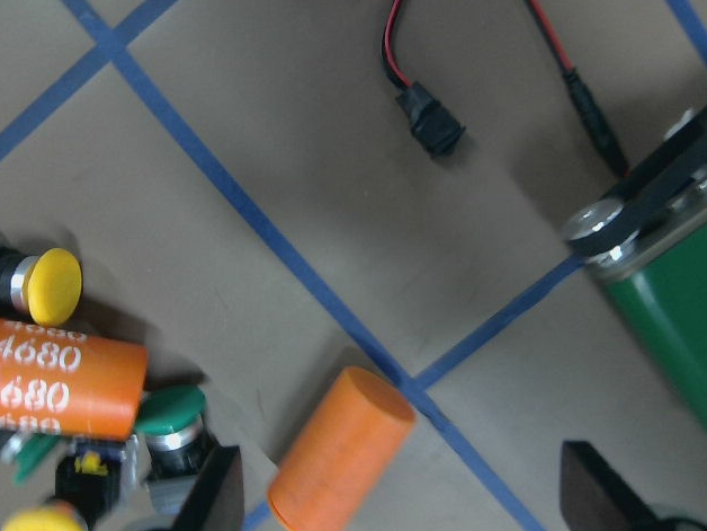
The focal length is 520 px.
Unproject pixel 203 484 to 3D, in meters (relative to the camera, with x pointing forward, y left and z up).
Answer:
(0.124, 0.036, -0.052)

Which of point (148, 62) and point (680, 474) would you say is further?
point (680, 474)

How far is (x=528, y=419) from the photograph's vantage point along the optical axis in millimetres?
303

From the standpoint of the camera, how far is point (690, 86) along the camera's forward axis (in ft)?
0.895

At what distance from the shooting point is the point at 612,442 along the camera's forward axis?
305 millimetres

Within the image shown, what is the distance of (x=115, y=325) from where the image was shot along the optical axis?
0.938ft

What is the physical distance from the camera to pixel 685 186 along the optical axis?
222 mm

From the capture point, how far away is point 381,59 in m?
0.266

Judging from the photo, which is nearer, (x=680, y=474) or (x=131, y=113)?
(x=131, y=113)

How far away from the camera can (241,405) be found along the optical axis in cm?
29.7

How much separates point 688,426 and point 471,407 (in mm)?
128

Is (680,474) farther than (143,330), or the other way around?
(680,474)

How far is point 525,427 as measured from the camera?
11.97 inches

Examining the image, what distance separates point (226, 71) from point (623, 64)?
20.4 centimetres

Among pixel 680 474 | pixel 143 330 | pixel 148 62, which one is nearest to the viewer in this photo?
pixel 148 62

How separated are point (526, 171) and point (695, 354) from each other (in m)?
0.117

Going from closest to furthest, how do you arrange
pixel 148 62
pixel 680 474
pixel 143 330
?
pixel 148 62 → pixel 143 330 → pixel 680 474

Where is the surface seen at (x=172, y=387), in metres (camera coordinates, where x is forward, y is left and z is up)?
(0.289, 0.100, -0.067)

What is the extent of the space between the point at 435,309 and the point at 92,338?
17.7cm

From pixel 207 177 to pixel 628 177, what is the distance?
8.08 inches

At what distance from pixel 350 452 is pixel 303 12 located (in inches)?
8.66

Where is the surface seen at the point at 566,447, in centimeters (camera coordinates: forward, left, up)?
(14.0, -5.8, -4.9)

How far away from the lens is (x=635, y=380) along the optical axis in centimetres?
29.8
